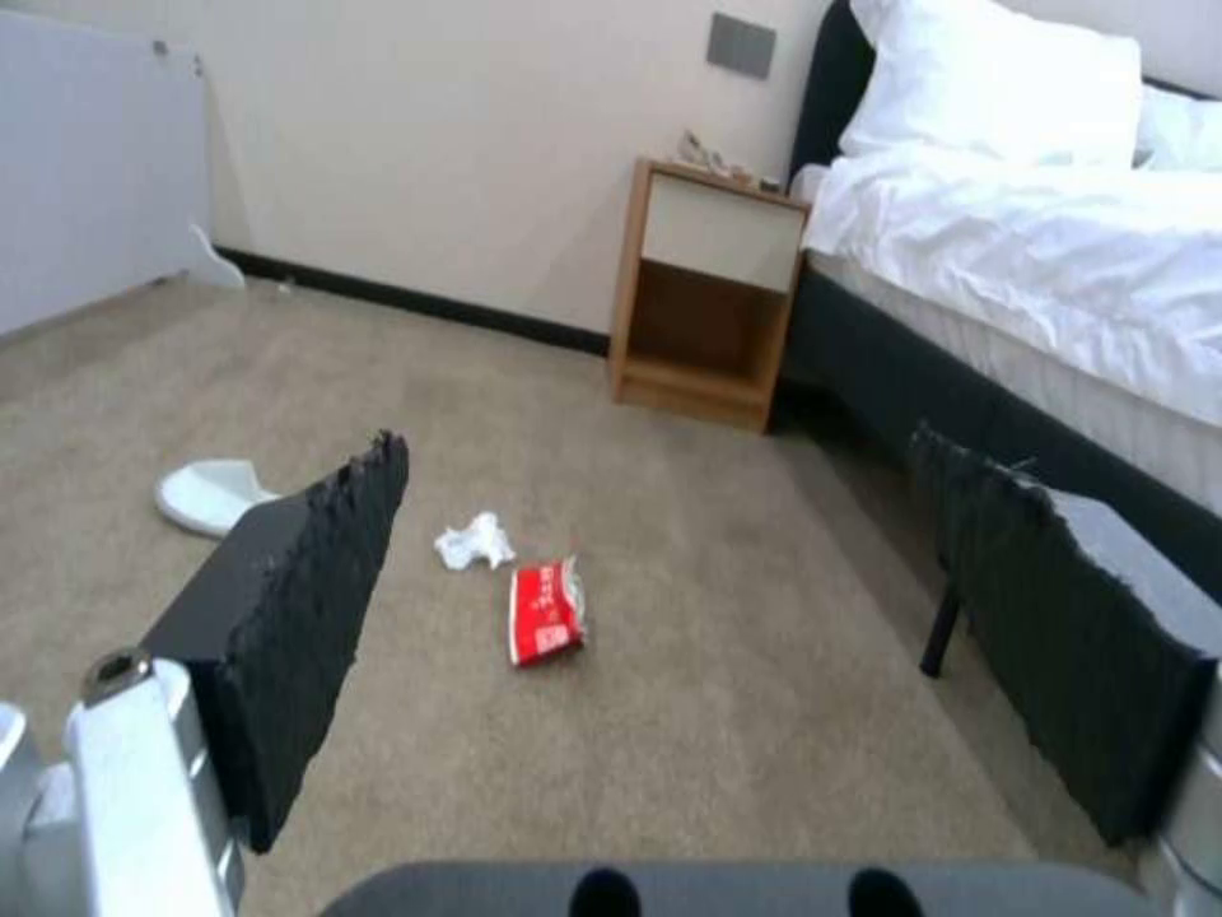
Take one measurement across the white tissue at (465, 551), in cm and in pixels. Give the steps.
Actual size ≈ 9.4 cm
Endpoints: (444, 562), (504, 532)
Apparent size = sqrt((504 - 444)^2 + (562 - 532)^2) = 67 px
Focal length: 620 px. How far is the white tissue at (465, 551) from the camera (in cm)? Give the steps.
Distance = focal length * actual size / apparent size = 620 * 9.4 / 67 = 87.0 cm
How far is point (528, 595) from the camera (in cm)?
82.1
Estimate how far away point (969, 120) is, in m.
1.443
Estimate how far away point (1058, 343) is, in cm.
72.4
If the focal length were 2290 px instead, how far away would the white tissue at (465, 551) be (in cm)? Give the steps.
Distance = focal length * actual size / apparent size = 2290 * 9.4 / 67 = 321.3 cm
